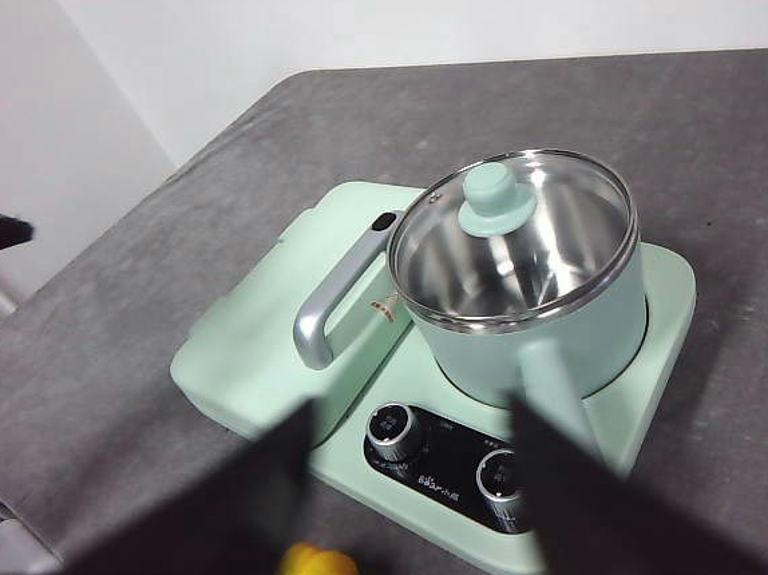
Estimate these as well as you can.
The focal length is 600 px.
Seen from the camera, is the motion right or left when the hand shifts sideways from where the lid is to where the glossy yellow pumpkin is?
Answer: left
Suppose the picture is shown in a mirror. Does the lid then appear on the left?
Answer: yes
If someone viewed this photo upside down, would the glossy yellow pumpkin look lower than the lid to them?
Answer: no
